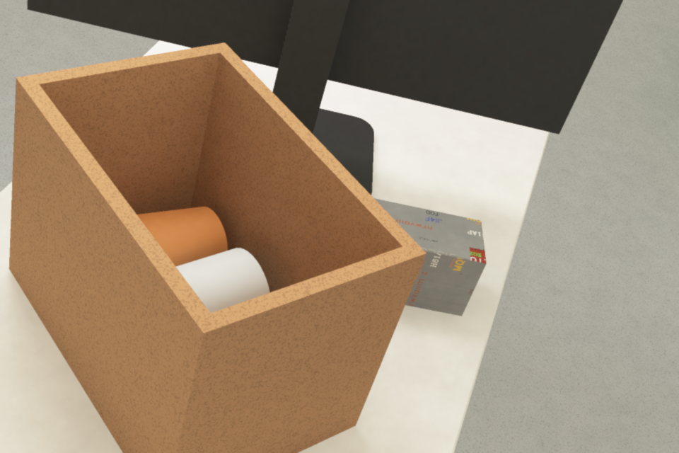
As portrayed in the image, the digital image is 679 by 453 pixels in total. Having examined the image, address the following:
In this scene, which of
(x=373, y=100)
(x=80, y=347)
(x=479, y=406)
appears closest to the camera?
(x=80, y=347)

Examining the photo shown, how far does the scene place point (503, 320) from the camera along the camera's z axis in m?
2.303

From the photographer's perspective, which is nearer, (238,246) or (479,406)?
(238,246)

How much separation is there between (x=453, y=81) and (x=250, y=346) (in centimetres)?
52.3

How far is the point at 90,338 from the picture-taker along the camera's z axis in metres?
0.824

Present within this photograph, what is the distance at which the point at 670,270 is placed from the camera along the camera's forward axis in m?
2.599

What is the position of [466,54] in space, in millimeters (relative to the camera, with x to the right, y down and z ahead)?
(140, -189, 1101)

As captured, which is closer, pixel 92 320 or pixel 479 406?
pixel 92 320

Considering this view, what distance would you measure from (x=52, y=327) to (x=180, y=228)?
0.144 m

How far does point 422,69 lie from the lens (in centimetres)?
111.5

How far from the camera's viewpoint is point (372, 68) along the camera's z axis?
111.7 centimetres

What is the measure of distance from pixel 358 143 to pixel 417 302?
0.864ft

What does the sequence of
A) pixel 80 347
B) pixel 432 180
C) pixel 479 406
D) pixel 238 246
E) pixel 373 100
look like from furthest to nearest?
pixel 479 406 > pixel 373 100 > pixel 432 180 > pixel 238 246 > pixel 80 347

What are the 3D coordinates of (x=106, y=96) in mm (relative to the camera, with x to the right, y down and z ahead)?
(-201, -112, 863)

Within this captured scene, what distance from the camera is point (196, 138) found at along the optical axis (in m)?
0.968

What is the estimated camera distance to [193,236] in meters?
0.933

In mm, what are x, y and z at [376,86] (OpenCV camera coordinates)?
(42, -158, 1133)

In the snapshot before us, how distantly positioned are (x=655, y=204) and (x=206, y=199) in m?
2.077

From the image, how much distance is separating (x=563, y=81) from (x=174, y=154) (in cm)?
44.7

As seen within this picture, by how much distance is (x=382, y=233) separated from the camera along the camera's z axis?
0.786m

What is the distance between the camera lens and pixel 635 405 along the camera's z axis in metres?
2.202

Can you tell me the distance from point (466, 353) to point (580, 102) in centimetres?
227.2
